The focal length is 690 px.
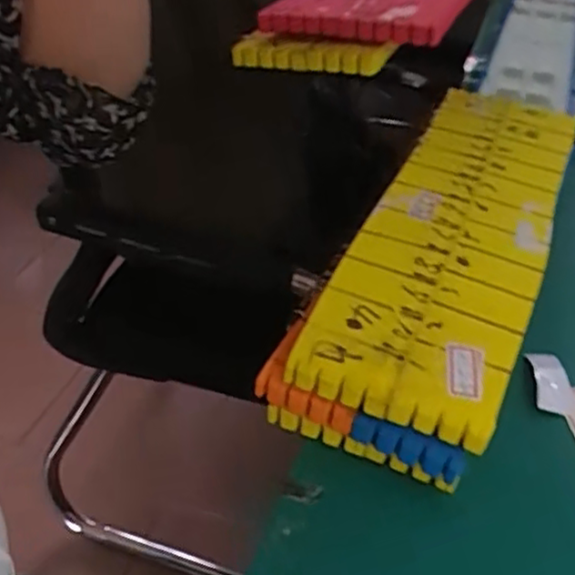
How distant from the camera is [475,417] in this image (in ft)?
0.993

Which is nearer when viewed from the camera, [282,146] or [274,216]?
[282,146]

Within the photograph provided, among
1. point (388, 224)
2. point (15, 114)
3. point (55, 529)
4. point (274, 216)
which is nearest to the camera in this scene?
point (388, 224)

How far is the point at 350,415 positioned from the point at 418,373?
37 mm

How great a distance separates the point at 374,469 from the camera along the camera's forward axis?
12.86 inches

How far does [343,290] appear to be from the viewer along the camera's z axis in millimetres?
359

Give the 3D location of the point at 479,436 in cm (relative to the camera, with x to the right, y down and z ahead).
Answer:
(8.3, 6.4, 29.9)

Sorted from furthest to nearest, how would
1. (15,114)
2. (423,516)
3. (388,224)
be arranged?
(15,114) > (388,224) > (423,516)

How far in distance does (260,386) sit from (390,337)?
68mm

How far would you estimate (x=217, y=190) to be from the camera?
0.730m

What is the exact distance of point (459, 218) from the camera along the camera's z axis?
42.0 cm

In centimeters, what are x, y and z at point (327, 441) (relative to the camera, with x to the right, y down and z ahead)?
(1.9, 7.5, 33.5)

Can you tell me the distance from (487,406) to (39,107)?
0.347 meters

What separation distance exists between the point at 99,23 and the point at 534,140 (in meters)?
0.486

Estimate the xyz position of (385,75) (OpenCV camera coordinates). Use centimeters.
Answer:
(13.9, -30.2, 97.2)

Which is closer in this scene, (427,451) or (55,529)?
(427,451)

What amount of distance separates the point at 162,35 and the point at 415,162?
0.699ft

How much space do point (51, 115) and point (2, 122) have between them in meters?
0.037

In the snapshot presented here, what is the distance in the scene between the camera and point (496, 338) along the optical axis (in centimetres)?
33.7

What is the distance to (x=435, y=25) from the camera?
409 millimetres

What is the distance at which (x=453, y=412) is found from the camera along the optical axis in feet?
0.997

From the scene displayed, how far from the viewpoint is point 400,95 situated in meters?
1.028

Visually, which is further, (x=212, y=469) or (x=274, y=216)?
(x=212, y=469)
